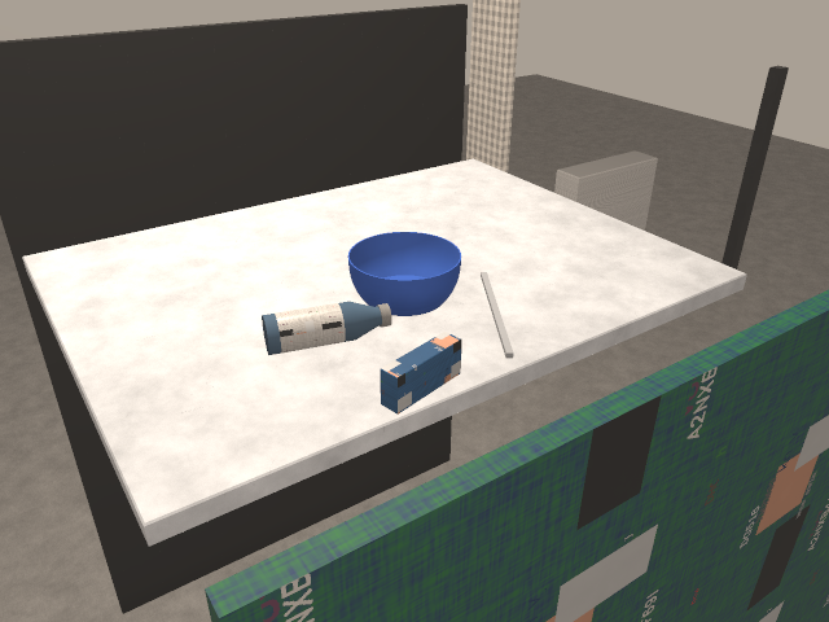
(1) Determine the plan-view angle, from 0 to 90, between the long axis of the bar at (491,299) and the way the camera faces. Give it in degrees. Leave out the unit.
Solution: 4
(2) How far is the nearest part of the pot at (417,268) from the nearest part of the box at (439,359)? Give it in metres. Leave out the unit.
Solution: 0.107
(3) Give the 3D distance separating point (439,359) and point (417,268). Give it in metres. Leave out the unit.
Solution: 0.294
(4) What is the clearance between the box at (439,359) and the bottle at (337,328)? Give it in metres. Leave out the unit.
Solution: 0.094
